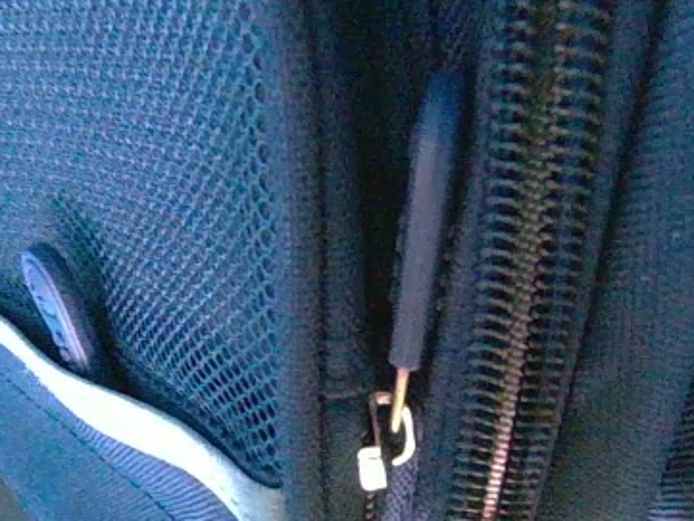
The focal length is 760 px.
**How far into the scene is the spot at pixel column 412, row 471, counting from the camera?
A: 0.08 m
B: 0.31 m
C: 0.16 m**
A

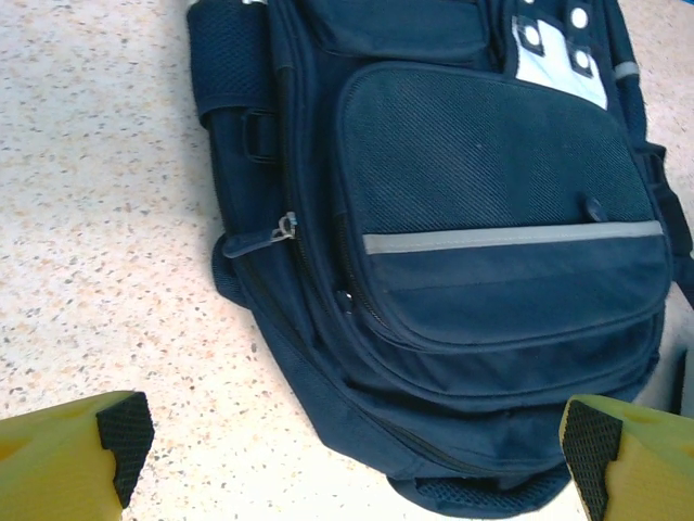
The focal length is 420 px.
**How far into the scene is the spot at pixel column 124, row 49, counting from the camera?
A: 0.27 m
B: 0.06 m
C: 0.16 m
D: 0.09 m**
A

